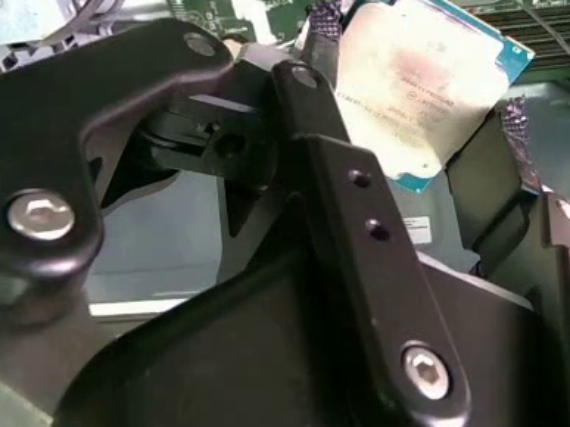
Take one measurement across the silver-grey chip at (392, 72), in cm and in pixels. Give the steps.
Actual size ≈ 4.2 cm
Opposite edges: (338, 41), (479, 124)
Size in pixels = √((479 − 338)² + (124 − 41)²) = 164 px
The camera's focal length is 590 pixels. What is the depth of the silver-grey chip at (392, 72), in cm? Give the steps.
Distance = focal length × actual size / size in pixels = 590 × 4.2 / 164 = 15.1 cm
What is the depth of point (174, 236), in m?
0.267
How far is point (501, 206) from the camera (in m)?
0.129
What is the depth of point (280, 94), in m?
0.104
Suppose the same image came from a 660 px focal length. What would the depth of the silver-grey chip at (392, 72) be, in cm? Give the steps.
Distance = focal length × actual size / size in pixels = 660 × 4.2 / 164 = 16.9 cm
